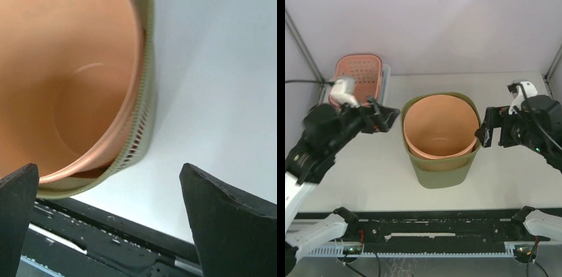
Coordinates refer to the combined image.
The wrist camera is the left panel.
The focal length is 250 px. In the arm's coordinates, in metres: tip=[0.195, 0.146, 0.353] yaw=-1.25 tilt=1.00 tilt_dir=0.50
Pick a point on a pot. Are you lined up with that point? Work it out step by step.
Pot: at (26, 87)
Where the gripper would land if lowered straight down: (158, 162)
Offset right in the image ≈ -0.193 m
Offset up in the image ≈ 0.120 m
Image right, in the arm's axes = (cos(yaw), sin(yaw)) = (cos(-1.25), sin(-1.25)) = (0.315, -0.949)
Image up, in the arm's axes = (-sin(yaw), cos(yaw)) = (0.949, 0.315)
Move = offset right × image right + offset up × image up = -0.193 × (0.315, -0.949) + 0.120 × (0.949, 0.315) = (0.053, 0.221) m
Target = tip + move = (0.195, 0.146) + (0.053, 0.221) = (0.248, 0.367) m
Length of the move = √(0.053² + 0.221²) = 0.227 m
Lined up (within 0.02 m)? 0.227 ≥ 0.02, so no
